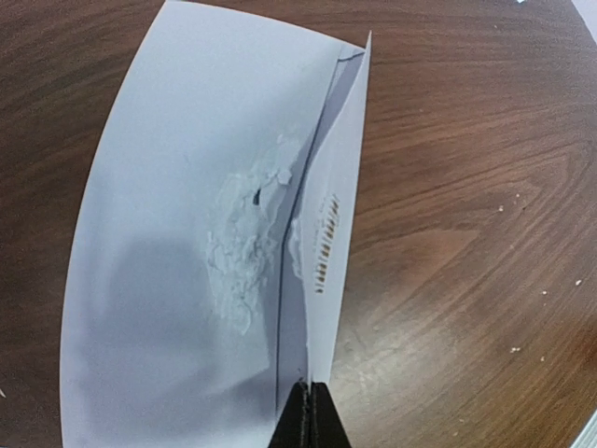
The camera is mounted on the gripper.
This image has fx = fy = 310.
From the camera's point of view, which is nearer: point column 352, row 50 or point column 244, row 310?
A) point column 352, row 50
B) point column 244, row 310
B
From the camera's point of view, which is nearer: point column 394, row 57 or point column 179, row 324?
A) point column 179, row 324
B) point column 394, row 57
A
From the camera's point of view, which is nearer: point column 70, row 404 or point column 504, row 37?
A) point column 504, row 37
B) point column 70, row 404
B
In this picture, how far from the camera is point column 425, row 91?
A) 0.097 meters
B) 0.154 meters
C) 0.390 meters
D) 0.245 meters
B
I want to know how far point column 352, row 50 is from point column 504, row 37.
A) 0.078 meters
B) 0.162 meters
B
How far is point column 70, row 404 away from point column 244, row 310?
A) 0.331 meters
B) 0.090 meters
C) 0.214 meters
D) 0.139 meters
B
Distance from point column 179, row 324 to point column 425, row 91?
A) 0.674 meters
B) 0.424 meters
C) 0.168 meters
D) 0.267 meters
C
